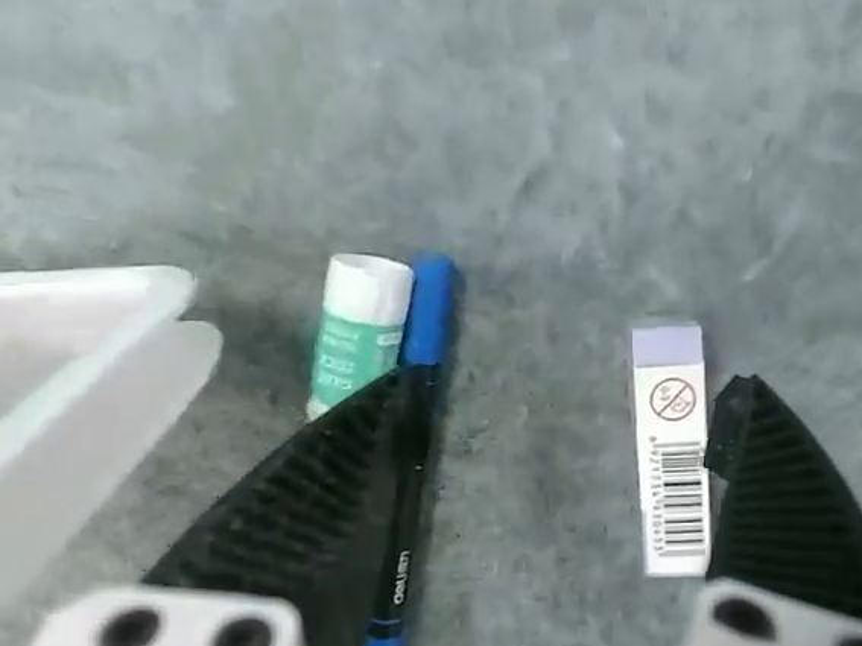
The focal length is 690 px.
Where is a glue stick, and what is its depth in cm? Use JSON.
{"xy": [358, 330], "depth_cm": 15.4}
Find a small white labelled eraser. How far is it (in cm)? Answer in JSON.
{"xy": [669, 441], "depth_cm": 15.4}
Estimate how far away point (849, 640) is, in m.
0.07
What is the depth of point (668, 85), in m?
0.15
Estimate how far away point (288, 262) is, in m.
0.17
